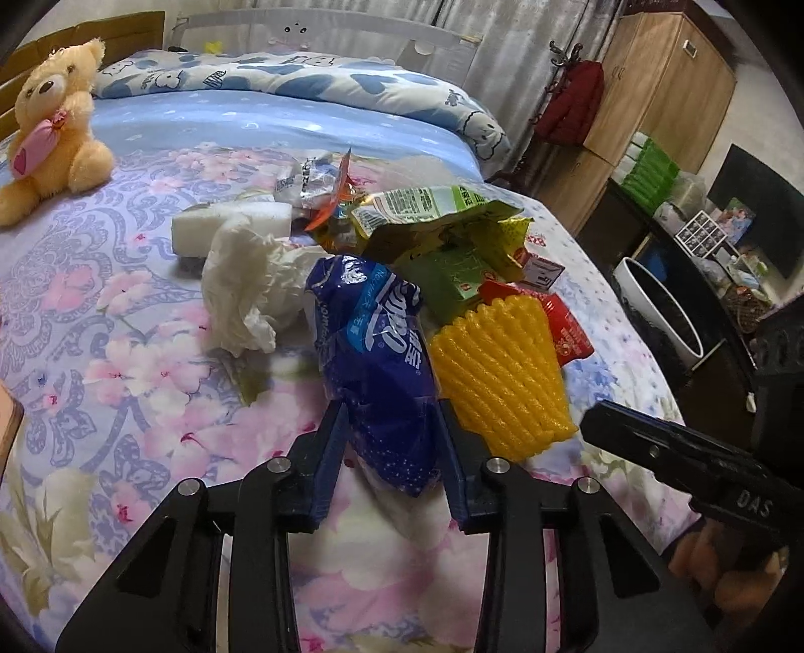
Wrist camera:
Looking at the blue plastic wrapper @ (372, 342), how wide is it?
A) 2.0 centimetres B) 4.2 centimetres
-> B
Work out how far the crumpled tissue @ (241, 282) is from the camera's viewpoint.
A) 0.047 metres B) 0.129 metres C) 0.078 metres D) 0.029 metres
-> B
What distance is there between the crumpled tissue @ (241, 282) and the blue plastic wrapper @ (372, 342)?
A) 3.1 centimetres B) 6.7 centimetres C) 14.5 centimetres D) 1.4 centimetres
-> B
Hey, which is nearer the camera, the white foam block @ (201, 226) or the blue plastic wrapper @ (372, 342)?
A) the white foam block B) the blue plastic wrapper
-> B
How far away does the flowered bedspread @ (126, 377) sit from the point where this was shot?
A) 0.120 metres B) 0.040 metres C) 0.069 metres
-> A
